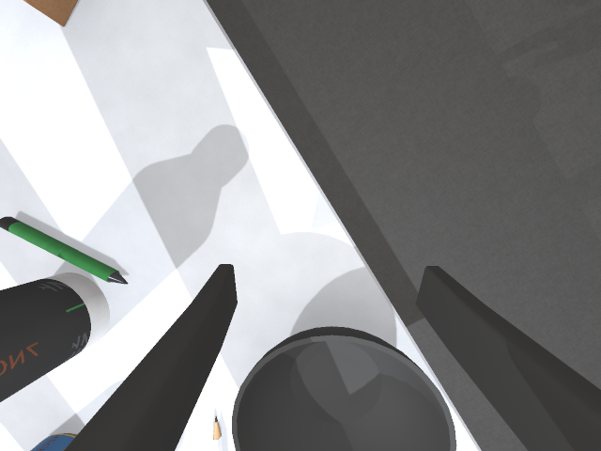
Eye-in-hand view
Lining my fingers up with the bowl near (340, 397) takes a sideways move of 16 millimetres right.
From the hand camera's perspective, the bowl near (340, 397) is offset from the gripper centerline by 111 millimetres down.
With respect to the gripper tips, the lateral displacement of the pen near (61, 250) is 194 millimetres left.
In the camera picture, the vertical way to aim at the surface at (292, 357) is down.
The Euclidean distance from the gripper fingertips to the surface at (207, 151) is 125 millimetres.
